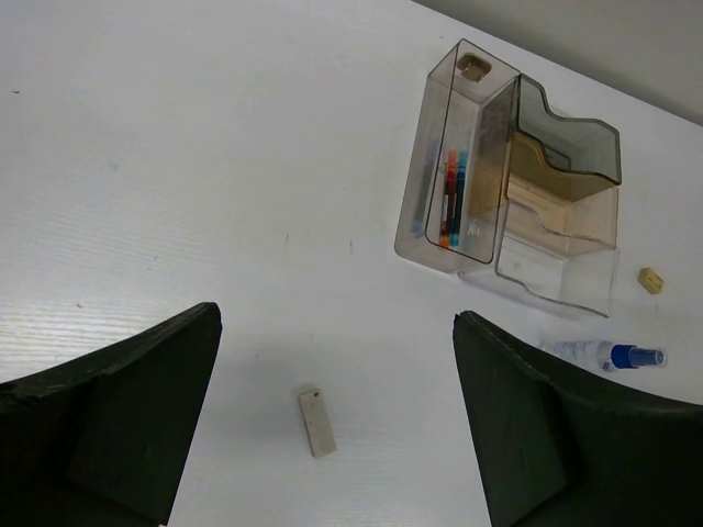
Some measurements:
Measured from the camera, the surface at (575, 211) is 53.9 cm away.
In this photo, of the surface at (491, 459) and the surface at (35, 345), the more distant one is the surface at (35, 345).
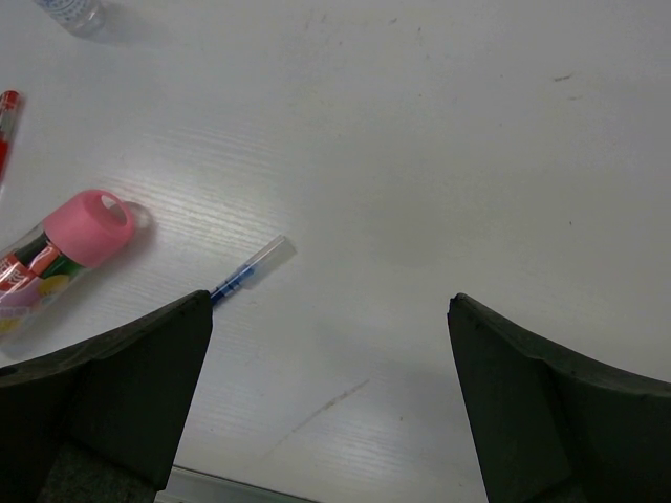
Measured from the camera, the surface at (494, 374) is 10.3 cm away.
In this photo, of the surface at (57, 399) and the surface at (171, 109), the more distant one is the surface at (171, 109).
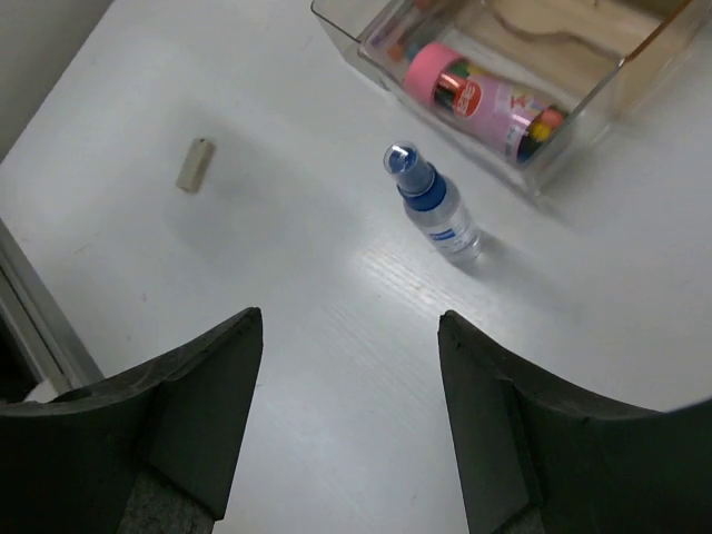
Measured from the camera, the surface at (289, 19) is 45.0 cm away.
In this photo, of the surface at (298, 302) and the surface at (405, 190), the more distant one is the surface at (298, 302).
